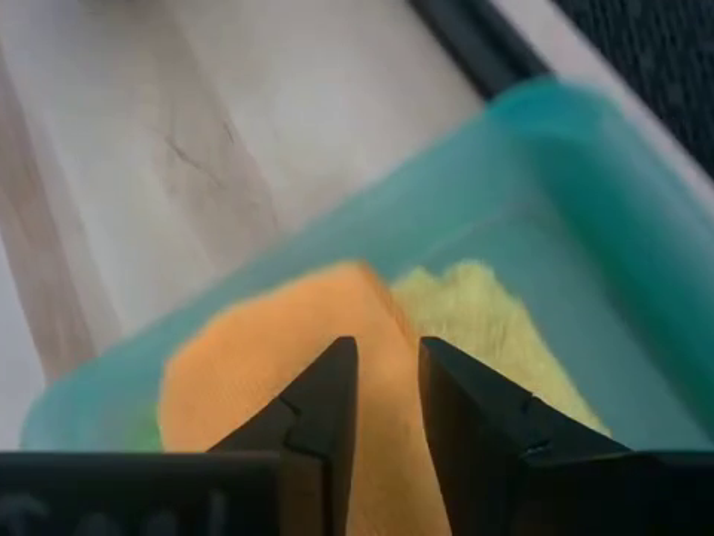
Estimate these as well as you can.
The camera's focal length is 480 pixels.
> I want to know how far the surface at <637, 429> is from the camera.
171 millimeters
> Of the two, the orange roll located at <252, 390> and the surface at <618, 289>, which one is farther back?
The surface at <618, 289>
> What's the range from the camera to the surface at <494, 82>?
198 millimeters
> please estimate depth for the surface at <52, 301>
232 millimeters
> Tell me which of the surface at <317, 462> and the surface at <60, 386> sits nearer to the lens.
The surface at <317, 462>
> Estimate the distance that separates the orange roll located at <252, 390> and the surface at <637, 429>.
135 millimeters
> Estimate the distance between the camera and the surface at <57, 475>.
34 millimeters
